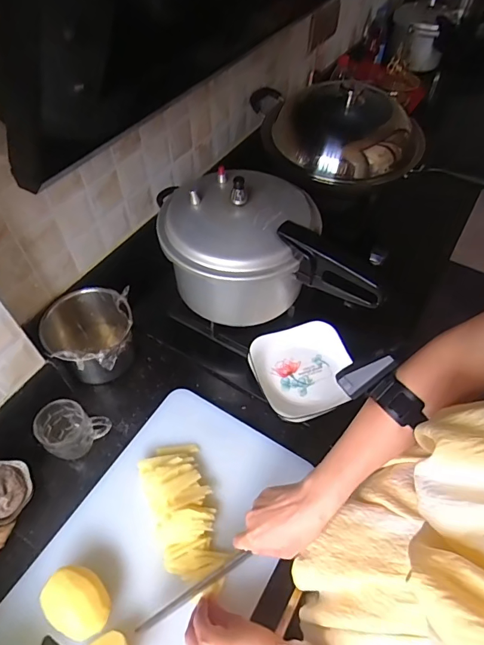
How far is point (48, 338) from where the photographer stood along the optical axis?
27.85 inches

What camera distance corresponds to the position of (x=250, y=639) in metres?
0.477

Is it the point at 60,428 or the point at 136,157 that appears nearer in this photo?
the point at 60,428

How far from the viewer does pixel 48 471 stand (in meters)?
0.685

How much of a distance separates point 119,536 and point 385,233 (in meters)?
0.886

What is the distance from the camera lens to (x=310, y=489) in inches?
18.75

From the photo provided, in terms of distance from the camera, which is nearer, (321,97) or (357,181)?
(357,181)

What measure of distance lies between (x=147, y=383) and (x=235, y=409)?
0.180m

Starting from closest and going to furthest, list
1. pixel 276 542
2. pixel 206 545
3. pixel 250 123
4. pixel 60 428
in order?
pixel 276 542, pixel 206 545, pixel 60 428, pixel 250 123

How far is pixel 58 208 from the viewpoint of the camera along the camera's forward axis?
68.2 cm

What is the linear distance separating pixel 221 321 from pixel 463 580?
526 millimetres

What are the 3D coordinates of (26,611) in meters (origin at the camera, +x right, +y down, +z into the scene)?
(-0.291, 0.391, 0.559)

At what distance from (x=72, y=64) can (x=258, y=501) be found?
71.1cm

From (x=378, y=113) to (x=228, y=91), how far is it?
390 mm

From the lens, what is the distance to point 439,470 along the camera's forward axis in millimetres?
336

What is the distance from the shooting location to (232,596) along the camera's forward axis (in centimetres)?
55.4

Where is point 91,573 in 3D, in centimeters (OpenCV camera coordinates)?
(-20.4, 33.8, 55.9)

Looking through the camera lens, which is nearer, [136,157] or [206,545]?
[206,545]

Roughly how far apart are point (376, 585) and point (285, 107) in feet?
3.195

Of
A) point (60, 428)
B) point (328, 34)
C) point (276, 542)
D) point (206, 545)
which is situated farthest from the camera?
point (328, 34)

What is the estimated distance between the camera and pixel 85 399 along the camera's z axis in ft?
2.420

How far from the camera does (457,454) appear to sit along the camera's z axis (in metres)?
0.296

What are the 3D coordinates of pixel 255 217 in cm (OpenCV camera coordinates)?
(2.1, -16.6, 65.4)
